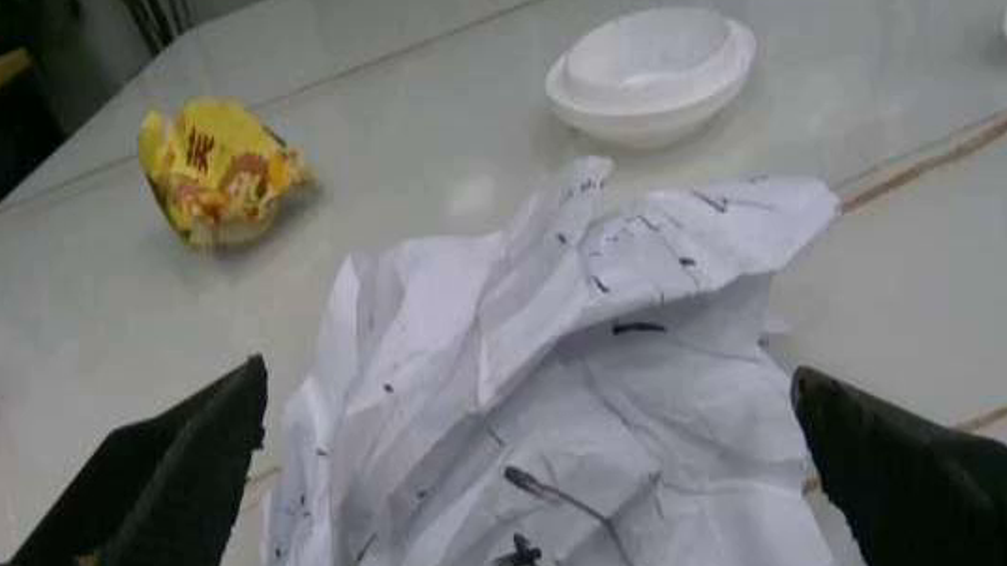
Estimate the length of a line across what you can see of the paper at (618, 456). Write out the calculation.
Real size: about 14.7 cm
Opposite edges: (286, 424), (803, 475)
Apparent size = sqrt((803 - 286)^2 + (475 - 424)^2) = 520 px
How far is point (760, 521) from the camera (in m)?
0.134
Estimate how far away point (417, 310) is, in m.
0.152
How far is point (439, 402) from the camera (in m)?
0.124
